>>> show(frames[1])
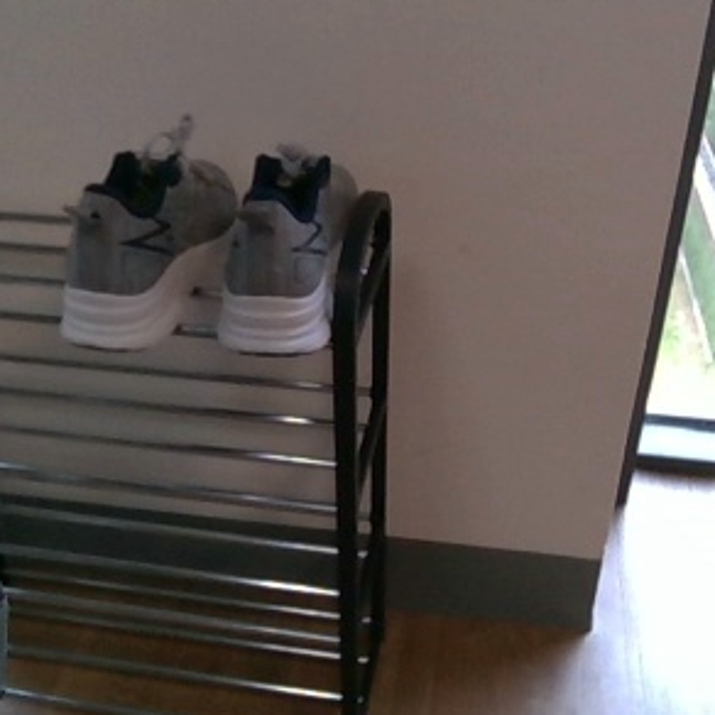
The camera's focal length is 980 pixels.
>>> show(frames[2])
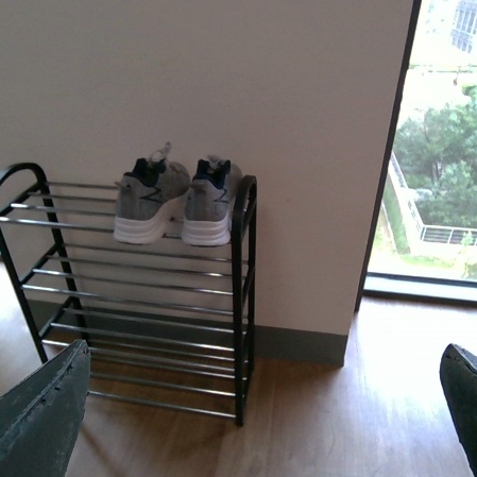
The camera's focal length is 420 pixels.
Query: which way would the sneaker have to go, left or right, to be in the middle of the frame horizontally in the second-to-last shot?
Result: right
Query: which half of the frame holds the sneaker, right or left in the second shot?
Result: left
